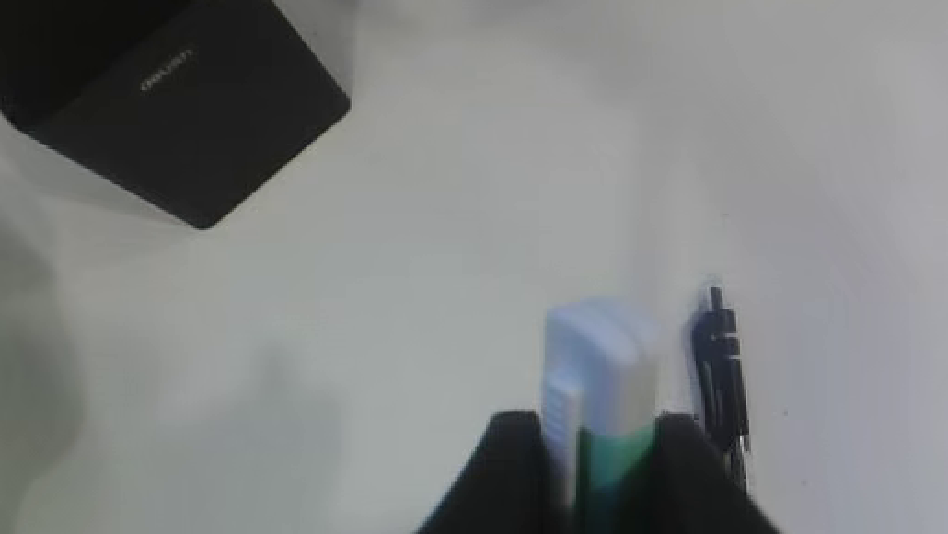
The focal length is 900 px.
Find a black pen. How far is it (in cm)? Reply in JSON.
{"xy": [713, 336], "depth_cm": 30.8}
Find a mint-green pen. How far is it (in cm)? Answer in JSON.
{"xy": [602, 345], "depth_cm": 9.9}
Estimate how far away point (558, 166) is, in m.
0.34
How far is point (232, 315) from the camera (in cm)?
33.1
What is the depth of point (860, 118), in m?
0.33
